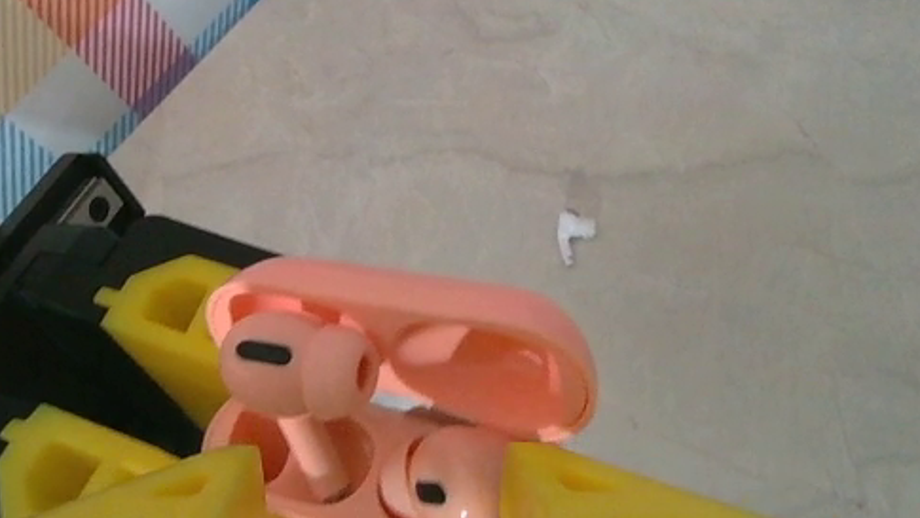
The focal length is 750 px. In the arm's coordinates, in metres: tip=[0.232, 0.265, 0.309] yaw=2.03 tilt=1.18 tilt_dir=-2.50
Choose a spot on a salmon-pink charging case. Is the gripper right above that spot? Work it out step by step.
Salmon-pink charging case: at (488, 355)
Going straight down, the gripper lands at: (421, 514)
Error right in the picture ≈ 0.013 m
Error up in the picture ≈ 0.018 m
Picture right, in the arm's axes = (cos(yaw), sin(yaw)) = (cos(2.03), sin(2.03)) = (-0.443, 0.896)
Picture up, in the arm's axes = (-sin(yaw), cos(yaw)) = (-0.896, -0.443)
Move = error right · picture right + error up · picture up = 0.013 · (-0.443, 0.896) + 0.018 · (-0.896, -0.443) = (-0.022, 0.004) m
New position = tip + move = (0.232, 0.265) + (-0.022, 0.004) = (0.210, 0.269) m
Length of the move = √((-0.022)² + 0.004²) = 0.022 m
Lined up (within 0.02 m)? 0.022 ≥ 0.02, so no
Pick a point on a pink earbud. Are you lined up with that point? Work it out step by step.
Pink earbud: at (304, 370)
Going straight down, the gripper lands at: (421, 514)
Error right in the picture ≈ -0.009 m
Error up in the picture ≈ 0.014 m
Picture right, in the arm's axes = (cos(yaw), sin(yaw)) = (cos(2.03), sin(2.03)) = (-0.443, 0.896)
Picture up, in the arm's axes = (-sin(yaw), cos(yaw)) = (-0.896, -0.443)
Move = error right · picture right + error up · picture up = -0.009 · (-0.443, 0.896) + 0.014 · (-0.896, -0.443) = (-0.009, -0.014) m
New position = tip + move = (0.232, 0.265) + (-0.009, -0.014) = (0.223, 0.251) m
Length of the move = √((-0.009)² + (-0.014)²) = 0.017 m
Lined up (within 0.02 m)? 0.017 < 0.02, so yes
